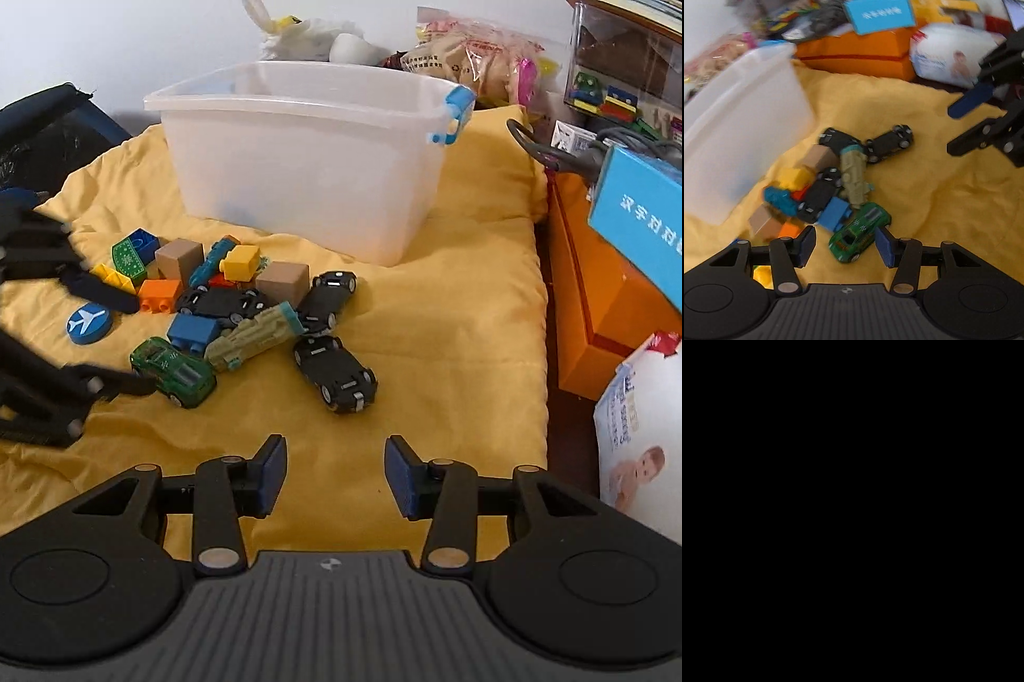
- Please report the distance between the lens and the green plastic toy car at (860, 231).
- roughly 16.1 cm
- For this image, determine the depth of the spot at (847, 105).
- roughly 28.9 cm
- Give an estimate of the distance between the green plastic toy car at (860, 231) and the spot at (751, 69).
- roughly 33.6 cm
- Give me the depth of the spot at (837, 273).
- roughly 15.8 cm
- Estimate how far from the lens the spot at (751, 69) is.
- roughly 29.1 cm
